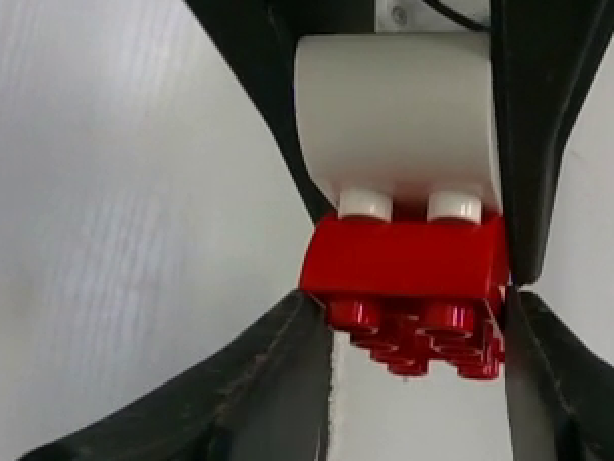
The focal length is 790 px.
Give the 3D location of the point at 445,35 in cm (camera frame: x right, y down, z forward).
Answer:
(2.3, -3.2, 12.6)

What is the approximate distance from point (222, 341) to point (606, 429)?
29.1 centimetres

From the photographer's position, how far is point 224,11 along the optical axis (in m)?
0.13

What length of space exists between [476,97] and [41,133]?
244 mm

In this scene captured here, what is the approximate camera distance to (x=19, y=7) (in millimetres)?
331

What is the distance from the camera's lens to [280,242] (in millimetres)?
383

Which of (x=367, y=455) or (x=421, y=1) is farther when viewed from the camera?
(x=421, y=1)

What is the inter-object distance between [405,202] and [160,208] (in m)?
0.23

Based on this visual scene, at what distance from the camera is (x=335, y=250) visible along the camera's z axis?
137 millimetres

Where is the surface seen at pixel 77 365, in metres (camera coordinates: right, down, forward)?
(-0.086, 0.052, 0.324)

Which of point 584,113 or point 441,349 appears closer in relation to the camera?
point 441,349

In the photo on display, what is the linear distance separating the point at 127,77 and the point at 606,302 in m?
0.34

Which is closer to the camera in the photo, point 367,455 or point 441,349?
point 441,349

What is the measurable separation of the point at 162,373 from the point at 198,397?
253 millimetres

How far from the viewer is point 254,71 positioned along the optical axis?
13.4cm

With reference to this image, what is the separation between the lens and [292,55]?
13.1cm

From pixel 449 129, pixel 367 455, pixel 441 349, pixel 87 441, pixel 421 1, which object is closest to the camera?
pixel 87 441

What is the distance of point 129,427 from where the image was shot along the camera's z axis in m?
0.09

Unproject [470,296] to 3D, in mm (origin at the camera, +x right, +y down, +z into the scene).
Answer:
(27, 11, 127)

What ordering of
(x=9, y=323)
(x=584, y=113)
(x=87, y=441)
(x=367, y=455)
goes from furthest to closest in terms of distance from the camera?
(x=584, y=113) → (x=367, y=455) → (x=9, y=323) → (x=87, y=441)

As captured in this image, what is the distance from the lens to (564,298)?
19.33 inches

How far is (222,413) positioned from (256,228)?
288mm

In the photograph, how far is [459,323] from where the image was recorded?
131mm
